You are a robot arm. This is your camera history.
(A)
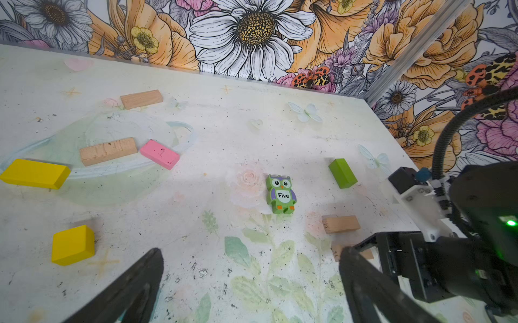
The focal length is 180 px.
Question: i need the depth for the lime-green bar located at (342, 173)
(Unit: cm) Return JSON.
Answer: {"result_cm": 41.7}

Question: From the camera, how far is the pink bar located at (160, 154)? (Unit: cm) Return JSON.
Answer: {"result_cm": 32.5}

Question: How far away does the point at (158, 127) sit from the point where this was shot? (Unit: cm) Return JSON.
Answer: {"result_cm": 37.4}

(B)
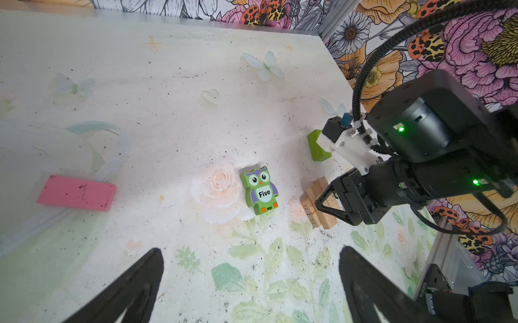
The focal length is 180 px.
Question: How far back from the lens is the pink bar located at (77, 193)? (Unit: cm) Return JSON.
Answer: {"result_cm": 20.2}

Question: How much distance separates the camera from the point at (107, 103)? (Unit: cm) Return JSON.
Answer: {"result_cm": 26.4}

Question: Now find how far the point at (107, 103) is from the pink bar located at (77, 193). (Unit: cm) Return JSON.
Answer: {"result_cm": 12.7}

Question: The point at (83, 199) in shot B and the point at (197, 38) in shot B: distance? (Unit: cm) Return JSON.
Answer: {"result_cm": 34.5}

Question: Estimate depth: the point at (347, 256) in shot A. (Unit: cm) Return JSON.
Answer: {"result_cm": 9.1}

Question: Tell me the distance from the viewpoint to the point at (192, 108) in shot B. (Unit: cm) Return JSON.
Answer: {"result_cm": 32.3}

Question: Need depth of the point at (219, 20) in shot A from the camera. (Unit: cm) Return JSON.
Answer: {"result_cm": 46.5}

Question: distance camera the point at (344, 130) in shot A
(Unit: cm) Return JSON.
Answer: {"result_cm": 56.9}

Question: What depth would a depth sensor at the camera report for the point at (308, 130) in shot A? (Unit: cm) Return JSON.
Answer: {"result_cm": 51.6}

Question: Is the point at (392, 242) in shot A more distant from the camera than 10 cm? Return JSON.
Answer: {"result": true}

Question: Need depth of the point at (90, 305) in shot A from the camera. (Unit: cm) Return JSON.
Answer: {"result_cm": 6.0}

